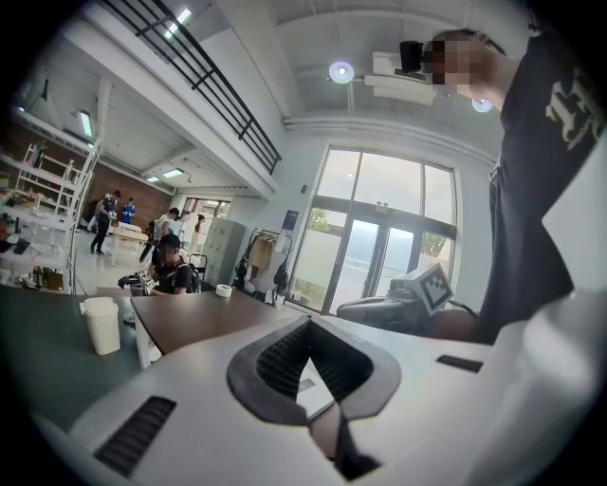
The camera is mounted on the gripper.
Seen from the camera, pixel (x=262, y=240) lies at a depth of 2933mm.
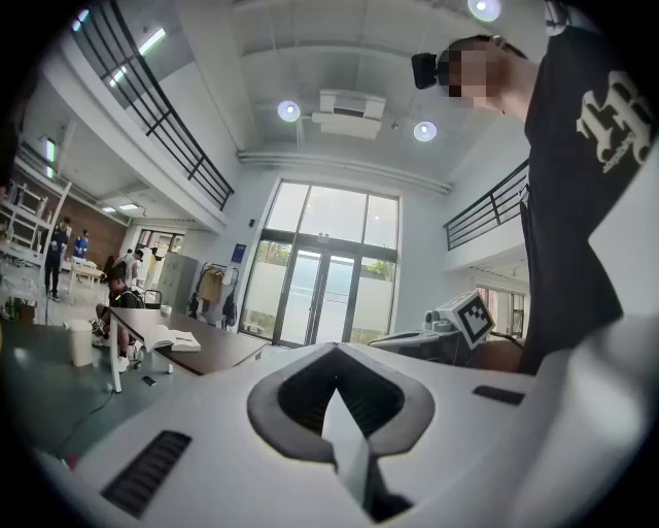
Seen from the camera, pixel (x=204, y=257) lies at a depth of 3362mm.
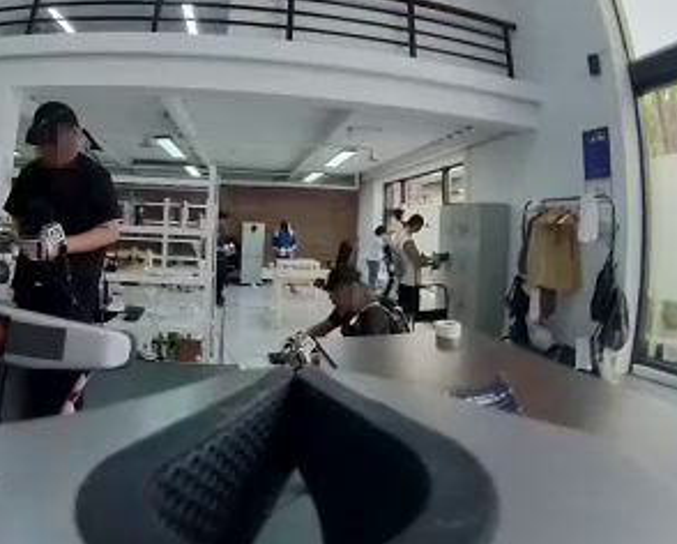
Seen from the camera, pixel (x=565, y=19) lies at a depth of 2684mm.
